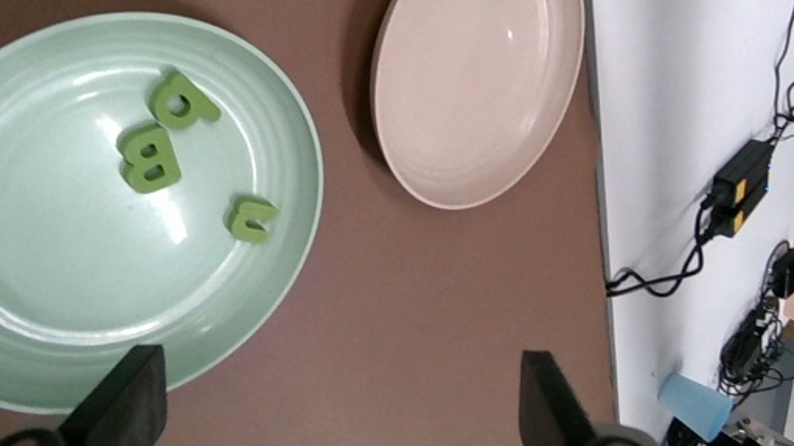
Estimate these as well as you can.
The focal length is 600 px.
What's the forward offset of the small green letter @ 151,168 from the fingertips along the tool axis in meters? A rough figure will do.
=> 0.14
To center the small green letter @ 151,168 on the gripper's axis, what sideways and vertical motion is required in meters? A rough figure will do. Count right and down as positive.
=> [-0.10, -0.04]
